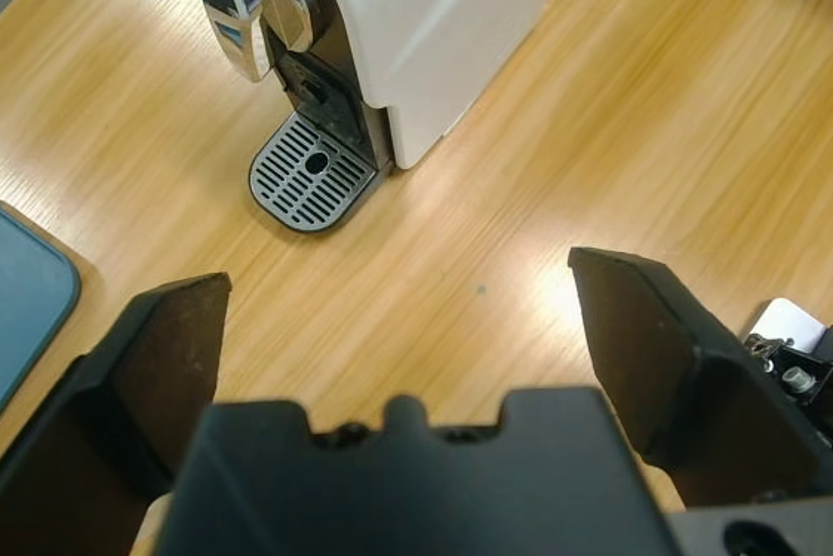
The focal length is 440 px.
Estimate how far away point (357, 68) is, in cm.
21.7
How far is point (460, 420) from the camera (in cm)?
32.6
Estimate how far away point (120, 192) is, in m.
0.370
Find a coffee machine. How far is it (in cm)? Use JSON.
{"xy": [384, 22], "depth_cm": 19.7}
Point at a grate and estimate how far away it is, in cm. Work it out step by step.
Pixel: (309, 180)
Edge pixels: (264, 148), (349, 210)
Apparent span = √((349 − 264)² + (210 − 148)²) = 105 px
Real span ≈ 8.4 cm
Distance = focal length × real span / apparent span = 440 × 8.4 / 105 = 35.2 cm
